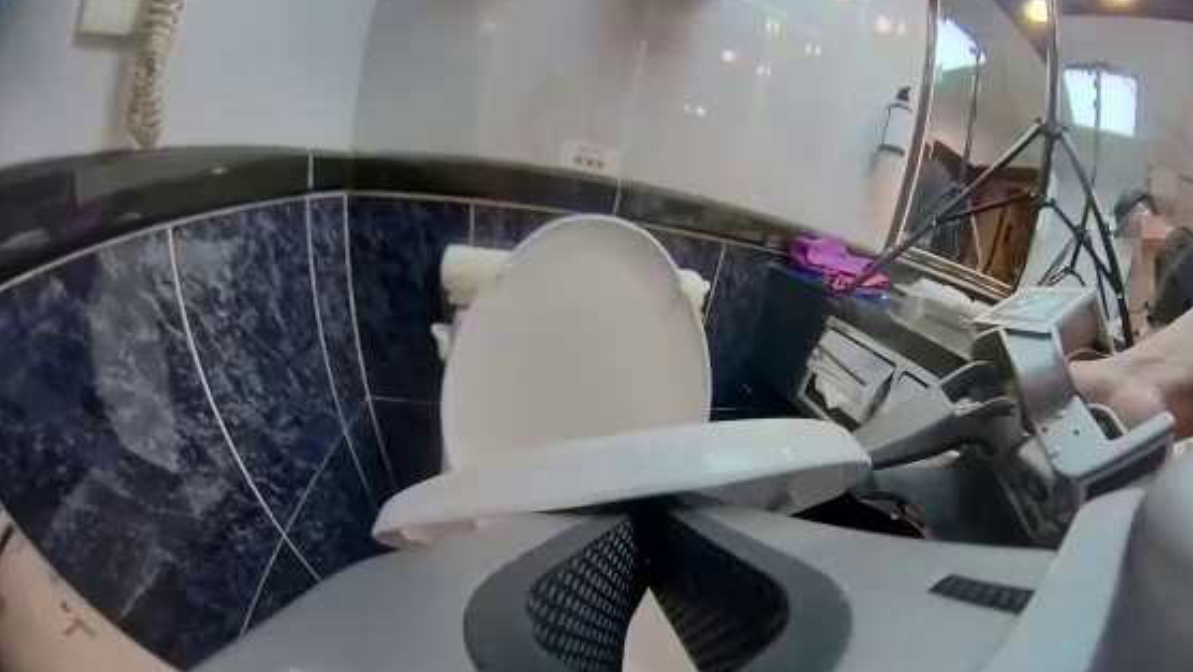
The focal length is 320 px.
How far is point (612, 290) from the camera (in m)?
0.399
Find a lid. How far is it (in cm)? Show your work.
Pixel: (586, 338)
Edges: (451, 355), (694, 308)
Span in the image = √((694 - 451)² + (355 - 308)²) = 248 px
Actual span ≈ 30.4 cm
Depth = focal length × actual span / span in the image = 320 × 30.4 / 248 = 39.2 cm
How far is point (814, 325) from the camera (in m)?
0.549
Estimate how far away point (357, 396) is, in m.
0.507
